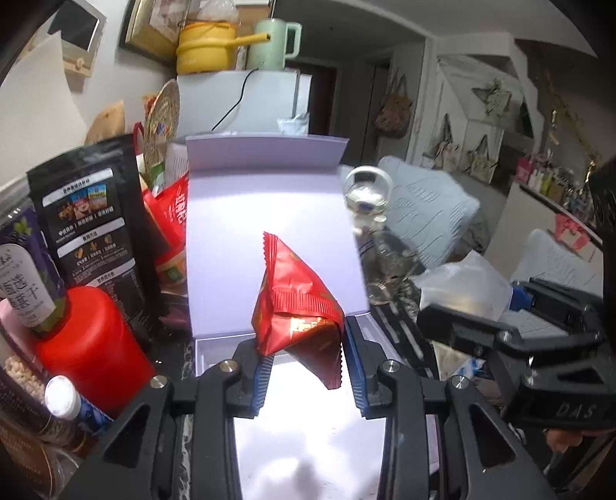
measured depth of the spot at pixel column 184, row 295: 0.277 m.
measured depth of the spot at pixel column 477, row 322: 0.082 m.
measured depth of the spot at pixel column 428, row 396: 0.064 m.
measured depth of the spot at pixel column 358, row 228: 0.435 m.
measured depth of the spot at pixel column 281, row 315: 0.089 m.
